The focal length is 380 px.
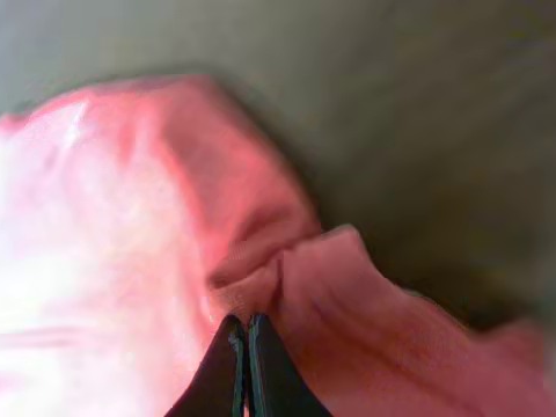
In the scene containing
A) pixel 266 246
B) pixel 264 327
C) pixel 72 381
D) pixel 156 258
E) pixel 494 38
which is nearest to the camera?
pixel 264 327

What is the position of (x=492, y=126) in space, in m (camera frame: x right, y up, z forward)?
(0.058, 0.022, 0.107)

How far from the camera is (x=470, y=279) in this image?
112mm

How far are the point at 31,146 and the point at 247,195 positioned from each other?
117 millimetres

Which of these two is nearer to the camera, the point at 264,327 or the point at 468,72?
the point at 264,327

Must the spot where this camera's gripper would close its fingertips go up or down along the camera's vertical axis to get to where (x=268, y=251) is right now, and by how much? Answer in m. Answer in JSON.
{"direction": "up", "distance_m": 0.020}

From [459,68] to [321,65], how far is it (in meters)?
0.039

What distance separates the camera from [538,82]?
10.2 cm

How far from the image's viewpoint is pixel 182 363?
0.149 metres

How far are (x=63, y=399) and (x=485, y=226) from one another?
200 millimetres

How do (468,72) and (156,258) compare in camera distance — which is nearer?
(468,72)

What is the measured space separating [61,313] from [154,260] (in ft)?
0.218

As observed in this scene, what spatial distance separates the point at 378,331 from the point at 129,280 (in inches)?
4.02

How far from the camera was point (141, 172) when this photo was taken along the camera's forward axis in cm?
14.5

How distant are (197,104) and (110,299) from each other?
0.094 metres

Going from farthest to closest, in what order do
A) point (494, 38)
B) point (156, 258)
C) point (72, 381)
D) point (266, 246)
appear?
point (72, 381)
point (156, 258)
point (266, 246)
point (494, 38)

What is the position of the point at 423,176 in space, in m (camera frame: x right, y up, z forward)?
(0.042, 0.009, 0.114)

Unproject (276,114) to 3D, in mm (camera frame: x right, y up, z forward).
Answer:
(-1, 32, 129)

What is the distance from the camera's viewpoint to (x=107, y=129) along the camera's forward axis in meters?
0.150

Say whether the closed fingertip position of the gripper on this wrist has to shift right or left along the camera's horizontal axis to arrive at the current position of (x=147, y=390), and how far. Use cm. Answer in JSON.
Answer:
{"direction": "left", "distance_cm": 4.8}

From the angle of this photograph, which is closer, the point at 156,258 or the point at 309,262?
the point at 309,262

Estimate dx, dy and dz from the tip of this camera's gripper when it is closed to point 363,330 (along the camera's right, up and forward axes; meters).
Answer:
(0.035, -0.003, 0.024)

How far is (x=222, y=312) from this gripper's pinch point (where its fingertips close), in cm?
3.7

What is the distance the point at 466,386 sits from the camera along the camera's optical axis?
112 millimetres

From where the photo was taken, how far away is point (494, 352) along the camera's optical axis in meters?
0.109

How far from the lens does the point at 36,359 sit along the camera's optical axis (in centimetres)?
18.2

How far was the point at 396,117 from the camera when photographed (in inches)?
4.54
